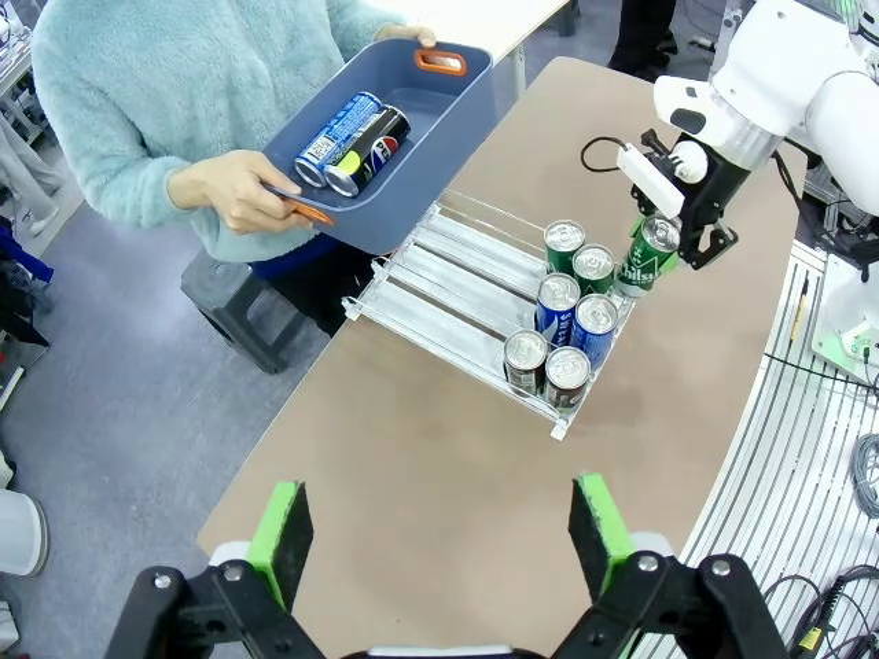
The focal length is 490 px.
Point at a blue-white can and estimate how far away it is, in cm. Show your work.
Pixel: (596, 319)
Edges: (574, 327), (613, 334)
Apparent span = √((613 − 574)² + (334 − 327)²) = 40 px
Real span ≈ 4.7 cm
Distance = focal length × real span ÷ apparent span = 490 × 4.7 ÷ 40 = 57.6 cm
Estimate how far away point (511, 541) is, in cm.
59.8
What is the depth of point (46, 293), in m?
2.228
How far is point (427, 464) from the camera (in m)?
0.656
